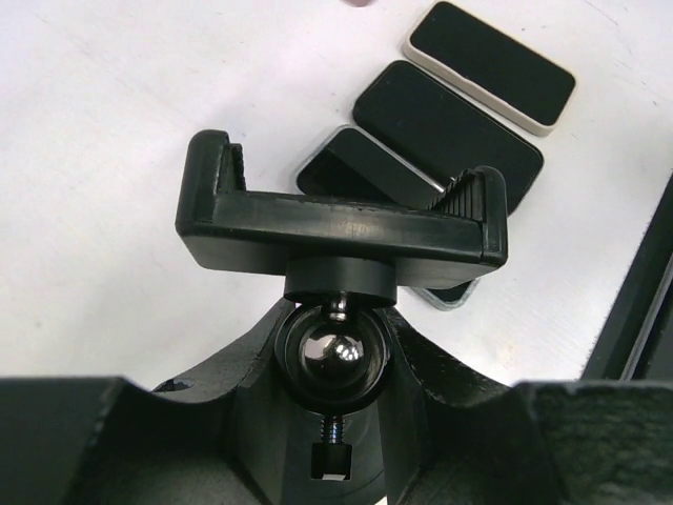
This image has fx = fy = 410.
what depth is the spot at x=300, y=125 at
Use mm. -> 322 millimeters
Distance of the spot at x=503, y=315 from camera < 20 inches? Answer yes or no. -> yes
